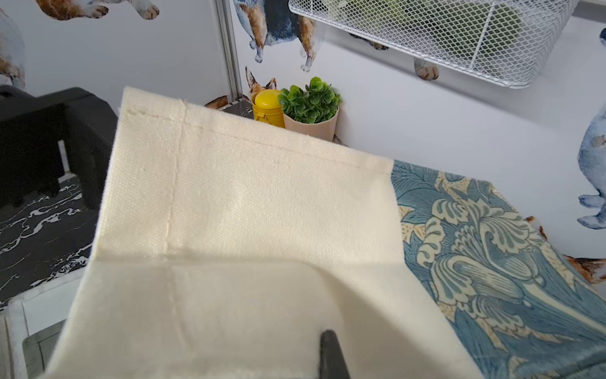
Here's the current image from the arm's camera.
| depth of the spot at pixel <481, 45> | 312 mm |
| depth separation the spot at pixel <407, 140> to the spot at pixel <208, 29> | 225 mm |
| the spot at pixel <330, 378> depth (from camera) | 66 mm |
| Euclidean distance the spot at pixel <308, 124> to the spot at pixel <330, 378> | 569 mm |
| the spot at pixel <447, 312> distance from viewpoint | 122 mm |
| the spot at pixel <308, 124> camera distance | 606 mm |
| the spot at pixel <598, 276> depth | 427 mm |
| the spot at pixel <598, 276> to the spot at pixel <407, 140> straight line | 386 mm |
